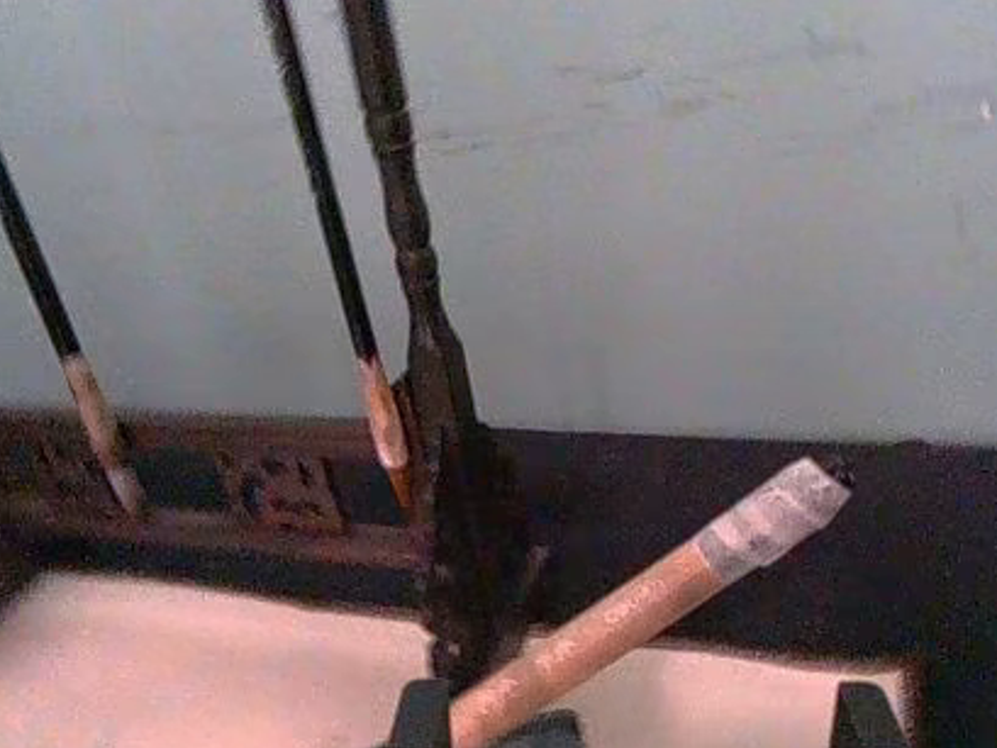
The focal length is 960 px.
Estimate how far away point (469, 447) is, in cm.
31.4
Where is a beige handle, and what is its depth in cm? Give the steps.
Position in the image: (803, 498)
Endpoints: (624, 586), (657, 634)
Span in pixels = sqrt((657 - 624)**2 + (634 - 586)**2) = 58 px
Actual span ~ 1.3 cm
Distance from the camera = focal length * actual span / span in pixels = 960 * 1.3 / 58 = 21.5 cm
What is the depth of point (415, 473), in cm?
31.0
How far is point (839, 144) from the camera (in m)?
0.402
